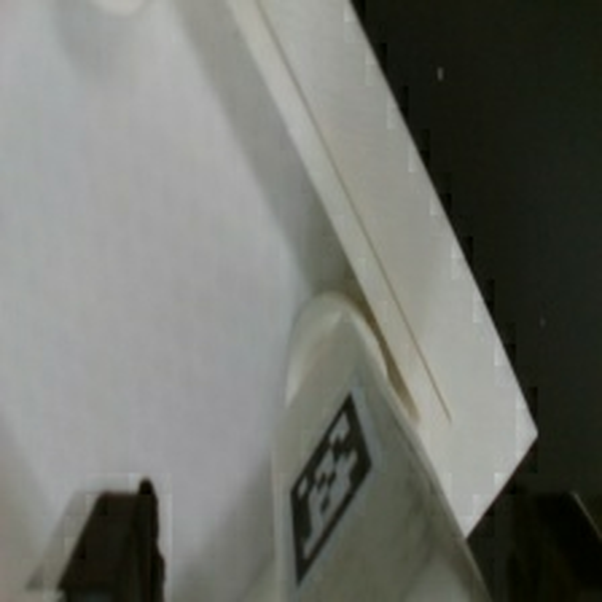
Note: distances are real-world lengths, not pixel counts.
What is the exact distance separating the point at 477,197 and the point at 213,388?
10.6 centimetres

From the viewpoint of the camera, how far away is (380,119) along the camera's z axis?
0.13 m

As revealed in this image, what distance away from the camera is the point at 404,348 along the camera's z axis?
13.2 cm

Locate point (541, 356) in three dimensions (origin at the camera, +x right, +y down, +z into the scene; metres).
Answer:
(0.090, 0.013, 0.163)

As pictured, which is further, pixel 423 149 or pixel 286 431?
pixel 423 149

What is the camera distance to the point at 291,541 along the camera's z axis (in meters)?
0.09

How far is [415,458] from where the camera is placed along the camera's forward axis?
0.278ft

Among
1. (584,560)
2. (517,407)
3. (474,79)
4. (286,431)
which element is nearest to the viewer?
(584,560)

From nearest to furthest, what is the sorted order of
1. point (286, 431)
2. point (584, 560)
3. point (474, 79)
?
1. point (584, 560)
2. point (286, 431)
3. point (474, 79)

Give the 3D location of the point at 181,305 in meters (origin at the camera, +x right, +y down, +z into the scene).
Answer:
(-0.046, 0.002, 0.157)

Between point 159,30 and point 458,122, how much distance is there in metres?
0.11

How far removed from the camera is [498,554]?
0.554ft

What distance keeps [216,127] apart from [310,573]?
0.335 feet

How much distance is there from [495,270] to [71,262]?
0.515ft

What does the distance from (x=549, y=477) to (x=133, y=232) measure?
167 mm

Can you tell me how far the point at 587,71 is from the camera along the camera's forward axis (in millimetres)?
155

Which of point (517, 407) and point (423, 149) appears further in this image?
point (423, 149)

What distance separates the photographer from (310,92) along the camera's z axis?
12.6 cm

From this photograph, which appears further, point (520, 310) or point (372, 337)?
point (520, 310)

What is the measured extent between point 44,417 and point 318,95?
0.403ft

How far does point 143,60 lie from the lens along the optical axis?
0.15 metres

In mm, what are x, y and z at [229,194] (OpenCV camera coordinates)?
(-27, -21, 154)

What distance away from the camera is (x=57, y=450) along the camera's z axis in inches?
6.35
